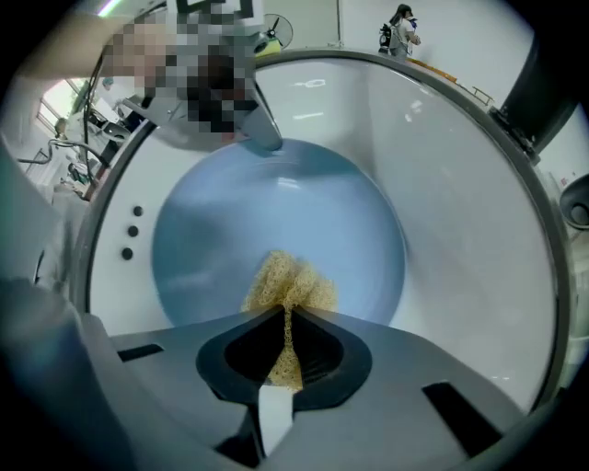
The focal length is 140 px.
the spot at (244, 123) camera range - 127 millimetres
